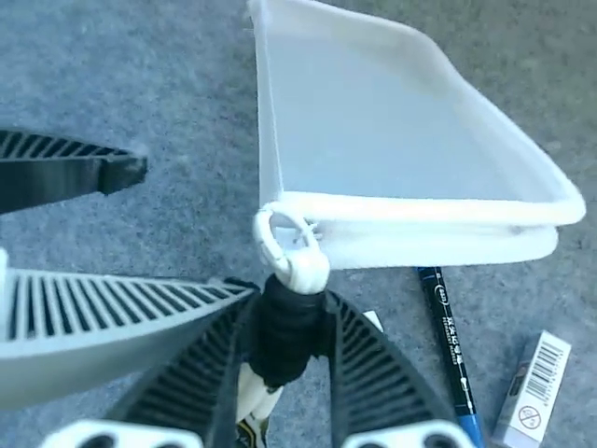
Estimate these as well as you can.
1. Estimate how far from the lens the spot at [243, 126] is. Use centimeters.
27.3 centimeters, roughly.
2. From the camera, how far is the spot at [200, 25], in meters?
Around 0.305 meters.
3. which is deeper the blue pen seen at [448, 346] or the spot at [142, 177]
The blue pen seen at [448, 346] is further away.
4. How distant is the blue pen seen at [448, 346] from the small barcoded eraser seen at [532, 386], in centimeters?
It comes to 4.3 centimeters.
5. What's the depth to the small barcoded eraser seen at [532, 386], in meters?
0.211 meters from the camera.
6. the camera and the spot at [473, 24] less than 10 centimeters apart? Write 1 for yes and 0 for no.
0
